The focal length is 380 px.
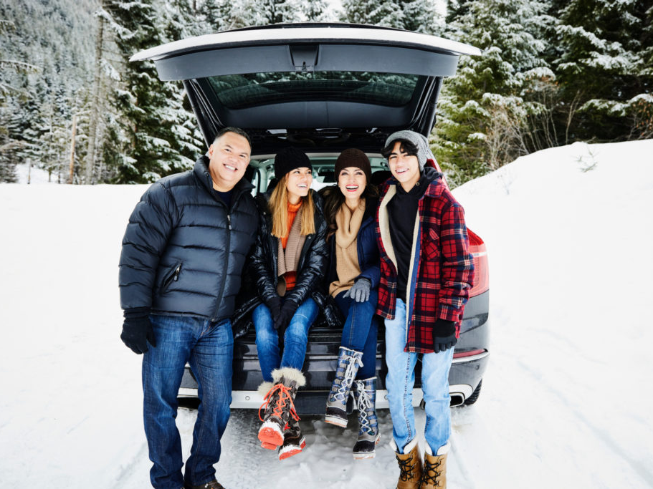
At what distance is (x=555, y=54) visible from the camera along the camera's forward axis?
15.3 m

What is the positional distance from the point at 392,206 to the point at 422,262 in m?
0.35

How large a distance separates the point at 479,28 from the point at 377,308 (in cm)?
1473

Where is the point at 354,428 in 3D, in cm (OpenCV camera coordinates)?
(18, 115, 239)

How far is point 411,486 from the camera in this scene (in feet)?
6.06

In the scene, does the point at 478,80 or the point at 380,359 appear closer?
the point at 380,359

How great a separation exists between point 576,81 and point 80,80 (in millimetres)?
33892

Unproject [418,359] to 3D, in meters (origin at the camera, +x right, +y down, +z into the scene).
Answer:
(0.48, 0.60, 1.97)

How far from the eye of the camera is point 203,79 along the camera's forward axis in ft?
8.14

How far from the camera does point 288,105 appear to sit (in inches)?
109

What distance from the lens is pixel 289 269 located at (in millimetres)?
2329

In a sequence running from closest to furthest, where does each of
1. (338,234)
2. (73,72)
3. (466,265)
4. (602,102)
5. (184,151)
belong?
1. (466,265)
2. (338,234)
3. (602,102)
4. (184,151)
5. (73,72)

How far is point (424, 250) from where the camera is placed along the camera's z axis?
1887 mm

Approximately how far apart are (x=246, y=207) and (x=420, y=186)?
3.04ft

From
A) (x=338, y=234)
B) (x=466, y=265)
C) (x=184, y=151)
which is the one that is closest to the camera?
(x=466, y=265)

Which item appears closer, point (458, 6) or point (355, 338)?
point (355, 338)

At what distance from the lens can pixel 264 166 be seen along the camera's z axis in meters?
3.16

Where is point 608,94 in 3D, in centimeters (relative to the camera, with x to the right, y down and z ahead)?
(915, -488, 1212)

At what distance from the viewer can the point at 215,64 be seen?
6.02 ft

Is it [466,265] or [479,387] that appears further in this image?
[479,387]

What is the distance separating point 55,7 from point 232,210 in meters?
25.3

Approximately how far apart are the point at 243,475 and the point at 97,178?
1725 cm

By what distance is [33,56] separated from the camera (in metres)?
22.8
